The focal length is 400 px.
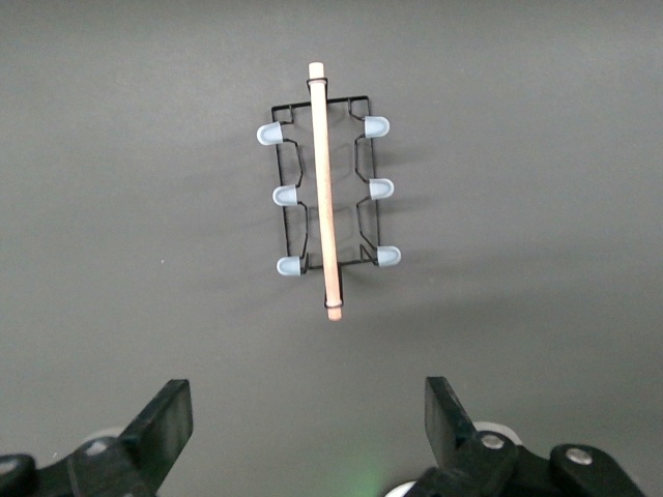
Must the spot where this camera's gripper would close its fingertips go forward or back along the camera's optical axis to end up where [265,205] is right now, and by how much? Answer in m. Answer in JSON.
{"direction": "forward", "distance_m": 0.408}

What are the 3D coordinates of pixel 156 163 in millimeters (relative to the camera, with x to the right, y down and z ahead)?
(-247, -125, 556)

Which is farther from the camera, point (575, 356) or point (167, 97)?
point (575, 356)

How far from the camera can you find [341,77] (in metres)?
0.537

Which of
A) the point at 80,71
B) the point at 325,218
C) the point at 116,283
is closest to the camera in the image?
the point at 325,218

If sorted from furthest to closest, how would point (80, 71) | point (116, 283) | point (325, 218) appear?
point (116, 283) → point (80, 71) → point (325, 218)

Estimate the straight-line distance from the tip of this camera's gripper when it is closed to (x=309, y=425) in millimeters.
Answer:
530

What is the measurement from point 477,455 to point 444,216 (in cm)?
50.6

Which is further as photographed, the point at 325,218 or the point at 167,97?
the point at 167,97

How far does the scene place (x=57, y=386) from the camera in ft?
2.047

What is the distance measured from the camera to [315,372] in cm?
62.8

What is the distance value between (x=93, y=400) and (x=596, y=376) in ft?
2.631

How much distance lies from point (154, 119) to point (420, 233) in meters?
0.402

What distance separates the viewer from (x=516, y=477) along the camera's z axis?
0.324 ft

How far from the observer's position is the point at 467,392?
64.0 cm

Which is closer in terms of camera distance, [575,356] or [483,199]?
[483,199]

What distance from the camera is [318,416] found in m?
0.644

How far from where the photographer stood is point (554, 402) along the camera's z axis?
0.647m

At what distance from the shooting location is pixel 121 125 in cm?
54.4

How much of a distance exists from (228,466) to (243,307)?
281 mm

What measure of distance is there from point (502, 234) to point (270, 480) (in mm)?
547

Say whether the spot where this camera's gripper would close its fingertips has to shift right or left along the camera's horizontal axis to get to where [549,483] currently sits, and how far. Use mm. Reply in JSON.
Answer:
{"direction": "right", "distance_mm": 63}

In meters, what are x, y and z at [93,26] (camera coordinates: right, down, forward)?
(-0.314, -0.295, 0.518)

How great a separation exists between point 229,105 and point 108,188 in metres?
0.209

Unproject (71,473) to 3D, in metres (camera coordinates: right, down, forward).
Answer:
(-0.066, 0.055, 0.099)

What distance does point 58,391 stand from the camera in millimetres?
626

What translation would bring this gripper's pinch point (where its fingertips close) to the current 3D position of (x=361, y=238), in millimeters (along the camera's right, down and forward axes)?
(49, -83, 420)
